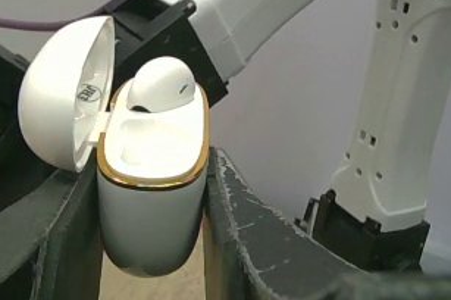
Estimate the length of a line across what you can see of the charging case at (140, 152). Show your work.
True size ≈ 5.2 cm
Edge pixels: (56, 34), (197, 231)
Size in the image = √((197 − 56)² + (231 − 34)²) = 242 px
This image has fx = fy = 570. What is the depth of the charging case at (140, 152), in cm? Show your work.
Depth = focal length × true size / size in the image = 570 × 5.2 / 242 = 12.2 cm
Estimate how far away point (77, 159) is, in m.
0.117
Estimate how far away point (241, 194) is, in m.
0.108
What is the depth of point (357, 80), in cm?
75.2
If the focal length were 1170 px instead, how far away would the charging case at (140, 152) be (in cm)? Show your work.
Depth = focal length × true size / size in the image = 1170 × 5.2 / 242 = 25.1 cm
